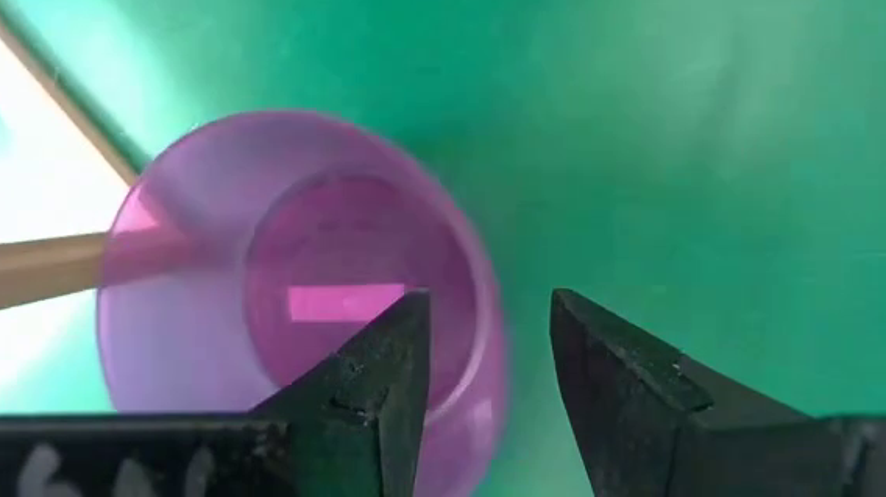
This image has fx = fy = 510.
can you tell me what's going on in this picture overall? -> a wrist camera is looking down at a translucent purple bowl or cup, with two black gripper fingers spread apart at the bottom of the view. on the left there are some tan, wood-like strips next to a very bright white area. the gripper doesn't seem to be holding anything.
What about the purple bowl near (294,271), within 50 mm of the jaw tips? Write 1 for yes and 0 for no. -> 0
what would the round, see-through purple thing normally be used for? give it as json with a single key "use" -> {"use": "holding food, drink or small items"}
You're trying to reach the spot near (21,276). Move left or right? -> left
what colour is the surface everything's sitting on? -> the surface is green.
